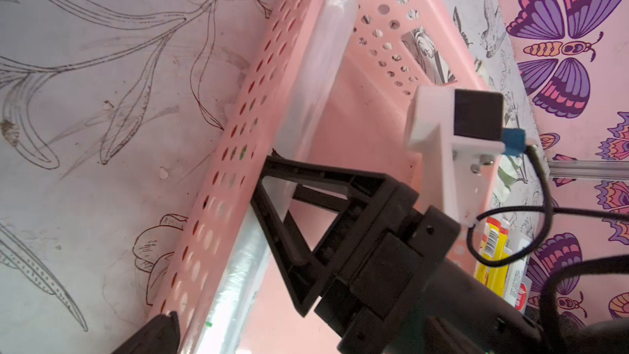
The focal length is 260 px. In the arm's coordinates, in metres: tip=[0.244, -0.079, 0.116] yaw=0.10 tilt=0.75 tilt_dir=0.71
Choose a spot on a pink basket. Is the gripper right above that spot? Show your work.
Pink basket: pixel (361, 129)
Going straight down, the gripper lands at: (209, 254)
Offset right in the image ≈ 0.148 m
Offset up in the image ≈ 0.090 m
Image right, in the arm's axes = (cos(yaw), sin(yaw)) = (cos(0.10), sin(0.10)) = (0.995, 0.100)
Image up, in the arm's axes = (-sin(yaw), cos(yaw)) = (-0.100, 0.995)
Move = offset right × image right + offset up × image up = 0.148 × (0.995, 0.100) + 0.090 × (-0.100, 0.995) = (0.138, 0.104) m
Target = tip + move = (0.244, -0.079) + (0.138, 0.104) = (0.382, 0.025) m
Length of the move = √(0.138² + 0.104²) = 0.173 m
Lined up (within 0.02 m)? 0.173 ≥ 0.02, so no
